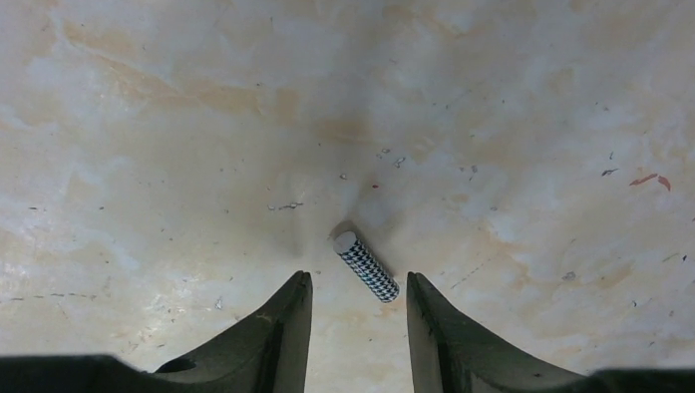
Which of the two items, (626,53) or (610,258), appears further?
(610,258)

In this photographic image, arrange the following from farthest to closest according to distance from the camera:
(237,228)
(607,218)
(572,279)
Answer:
(572,279) > (607,218) > (237,228)

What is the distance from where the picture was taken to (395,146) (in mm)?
139

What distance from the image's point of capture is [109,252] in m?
0.14

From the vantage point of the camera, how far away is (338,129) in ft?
0.43

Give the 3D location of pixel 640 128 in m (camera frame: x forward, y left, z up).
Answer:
(0.154, -0.107, 0.025)

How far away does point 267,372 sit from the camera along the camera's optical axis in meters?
0.07

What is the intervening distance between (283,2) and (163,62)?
0.03 m

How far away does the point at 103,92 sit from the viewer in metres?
0.11

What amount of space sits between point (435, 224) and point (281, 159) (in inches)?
2.55

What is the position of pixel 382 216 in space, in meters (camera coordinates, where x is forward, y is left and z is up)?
(0.155, -0.013, -0.007)

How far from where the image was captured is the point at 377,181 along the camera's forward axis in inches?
5.74

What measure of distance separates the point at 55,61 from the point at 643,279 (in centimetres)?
25.8

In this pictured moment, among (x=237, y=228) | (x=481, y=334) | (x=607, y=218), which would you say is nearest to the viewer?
(x=481, y=334)

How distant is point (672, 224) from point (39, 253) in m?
0.25

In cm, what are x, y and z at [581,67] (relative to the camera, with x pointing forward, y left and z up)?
(13.5, -7.4, 4.1)

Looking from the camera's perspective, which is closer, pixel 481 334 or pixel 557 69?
pixel 481 334

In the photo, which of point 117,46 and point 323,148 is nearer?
point 117,46

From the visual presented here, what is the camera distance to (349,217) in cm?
15.3

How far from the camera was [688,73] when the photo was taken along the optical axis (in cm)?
14.4

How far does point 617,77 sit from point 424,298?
101 millimetres

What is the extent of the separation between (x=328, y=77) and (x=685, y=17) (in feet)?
0.37

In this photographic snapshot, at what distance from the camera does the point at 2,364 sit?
3.3 cm
